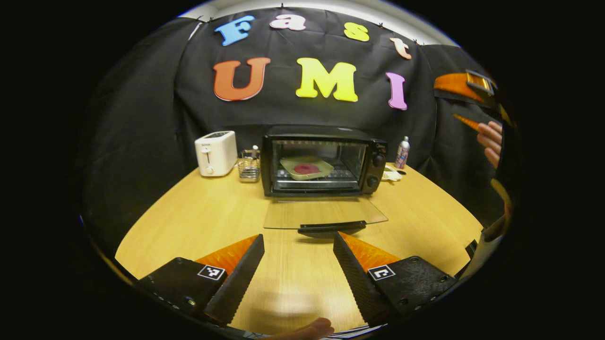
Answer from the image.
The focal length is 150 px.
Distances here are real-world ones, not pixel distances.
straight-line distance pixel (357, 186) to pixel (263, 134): 50.9 cm
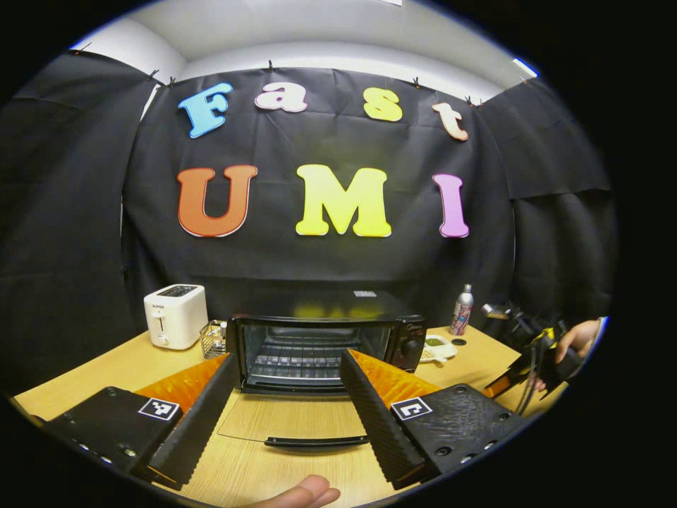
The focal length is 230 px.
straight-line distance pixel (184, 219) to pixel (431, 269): 89.6 cm
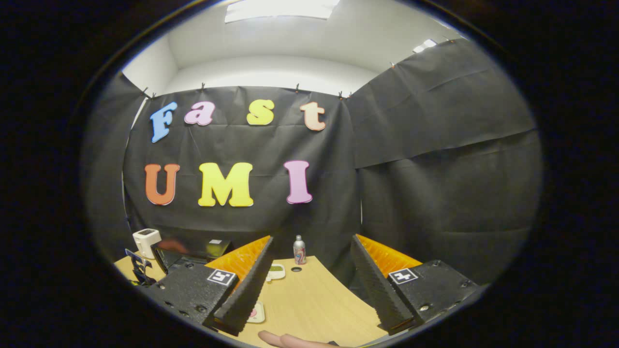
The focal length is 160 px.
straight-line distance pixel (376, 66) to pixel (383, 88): 223.2 cm
